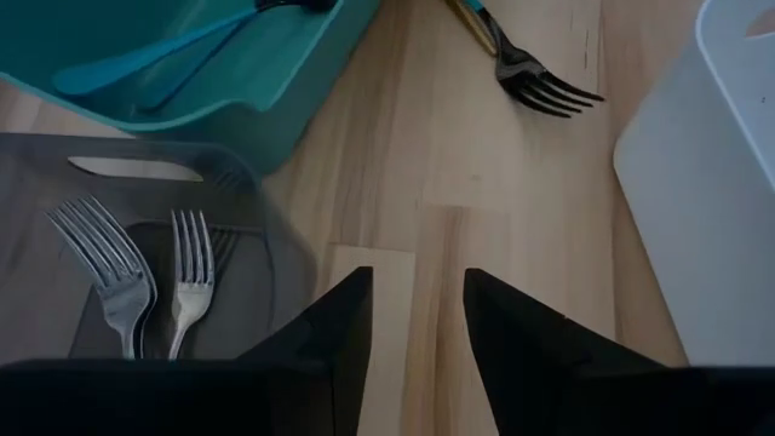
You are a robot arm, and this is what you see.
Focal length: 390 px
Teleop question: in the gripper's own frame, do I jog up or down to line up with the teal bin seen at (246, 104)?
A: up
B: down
A: up
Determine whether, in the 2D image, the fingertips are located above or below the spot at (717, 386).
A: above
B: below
A: above
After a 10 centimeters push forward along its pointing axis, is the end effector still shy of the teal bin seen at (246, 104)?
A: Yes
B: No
B: No
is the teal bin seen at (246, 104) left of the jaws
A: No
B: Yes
B: Yes
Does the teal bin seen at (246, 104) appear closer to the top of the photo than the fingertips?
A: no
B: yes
B: yes
